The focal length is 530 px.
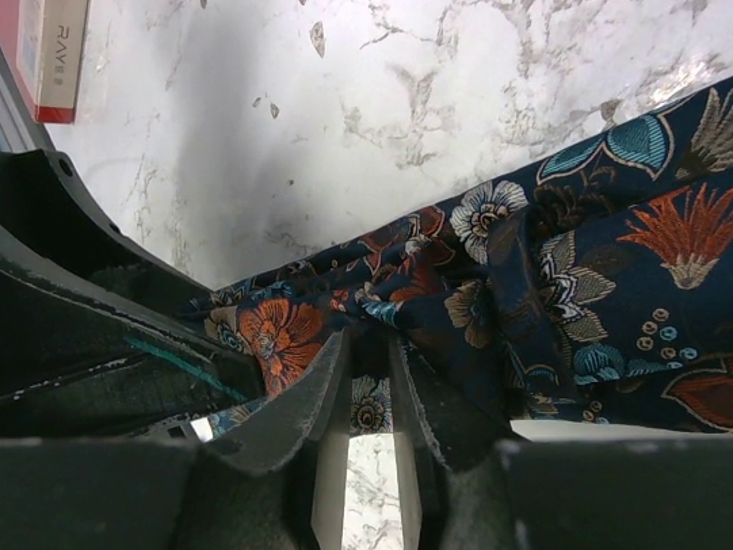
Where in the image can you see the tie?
(625, 286)

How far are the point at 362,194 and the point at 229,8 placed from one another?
0.324ft

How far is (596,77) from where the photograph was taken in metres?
0.12

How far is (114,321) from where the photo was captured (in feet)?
0.51

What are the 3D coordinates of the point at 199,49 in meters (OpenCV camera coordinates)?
(-0.071, -0.096, 0.226)

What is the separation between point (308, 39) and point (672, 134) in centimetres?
12.2

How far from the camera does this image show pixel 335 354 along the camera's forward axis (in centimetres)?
12.3

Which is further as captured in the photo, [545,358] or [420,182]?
[420,182]

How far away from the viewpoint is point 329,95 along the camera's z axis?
0.577ft

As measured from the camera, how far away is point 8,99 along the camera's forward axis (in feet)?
1.41

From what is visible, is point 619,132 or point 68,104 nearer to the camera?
point 619,132

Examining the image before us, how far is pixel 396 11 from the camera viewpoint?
15.1cm

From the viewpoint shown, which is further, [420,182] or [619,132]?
[420,182]

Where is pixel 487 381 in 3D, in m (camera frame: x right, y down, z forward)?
(0.030, 0.027, 0.132)

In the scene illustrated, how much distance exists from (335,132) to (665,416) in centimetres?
12.7

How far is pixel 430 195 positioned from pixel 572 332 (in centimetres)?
6.0

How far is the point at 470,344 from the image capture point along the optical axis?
13.0 cm

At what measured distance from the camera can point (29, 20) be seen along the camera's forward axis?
1.004ft
